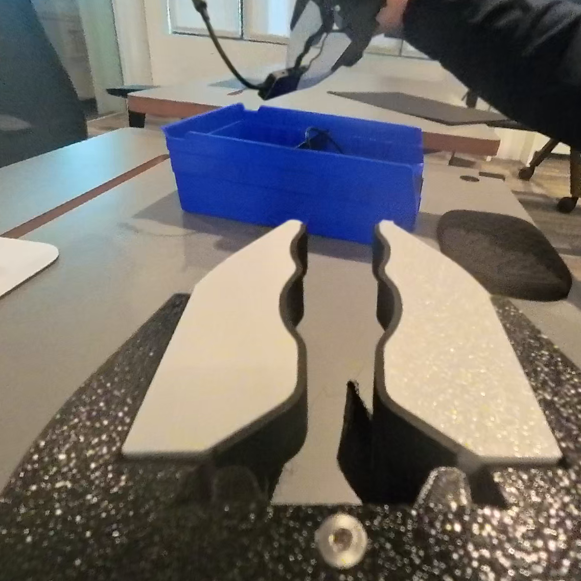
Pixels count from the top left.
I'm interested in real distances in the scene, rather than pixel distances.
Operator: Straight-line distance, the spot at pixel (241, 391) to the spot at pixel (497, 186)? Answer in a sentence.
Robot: The actual distance between the spot at pixel (241, 391) and the spot at pixel (497, 186) is close to 721 mm.
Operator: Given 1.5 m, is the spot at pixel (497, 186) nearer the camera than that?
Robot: Yes.
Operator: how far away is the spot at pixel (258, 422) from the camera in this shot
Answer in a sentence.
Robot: The spot at pixel (258, 422) sits 71 mm from the camera.
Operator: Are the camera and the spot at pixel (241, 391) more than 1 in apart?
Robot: Yes.
